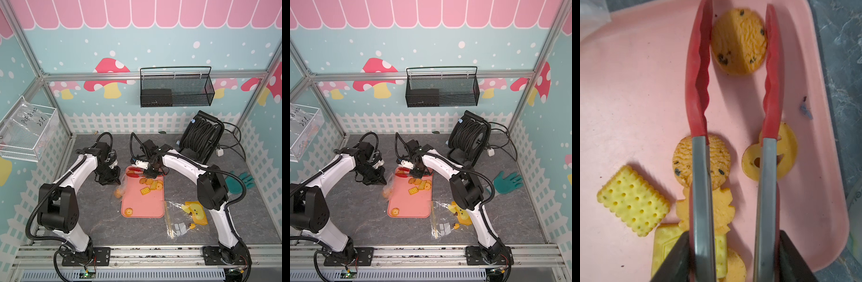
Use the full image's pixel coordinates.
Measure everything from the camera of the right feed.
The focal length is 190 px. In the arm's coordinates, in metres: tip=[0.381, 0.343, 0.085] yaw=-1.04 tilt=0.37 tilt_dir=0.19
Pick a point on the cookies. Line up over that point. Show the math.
Cookies: pixel (633, 201)
Spot straight below the gripper: (727, 199)
Offset right in the image: about -0.069 m
Offset up in the image: about -0.001 m
Image right, in the arm's axes = (cos(yaw), sin(yaw)) = (cos(-1.04), sin(-1.04)) = (0.506, -0.862)
Image up, in the arm's axes = (-sin(yaw), cos(yaw)) = (0.862, 0.506)
Move = offset right * image right + offset up * image up = -0.069 * (0.506, -0.862) + (-0.001) * (0.862, 0.506) = (-0.036, 0.059) m
Goal = tip + move = (0.381, 0.343) + (-0.036, 0.059) = (0.345, 0.402) m
Distance to move = sqrt((-0.036)^2 + 0.059^2) = 0.069 m
Lined up to begin with (within 0.02 m)? 0.069 >= 0.02, so no
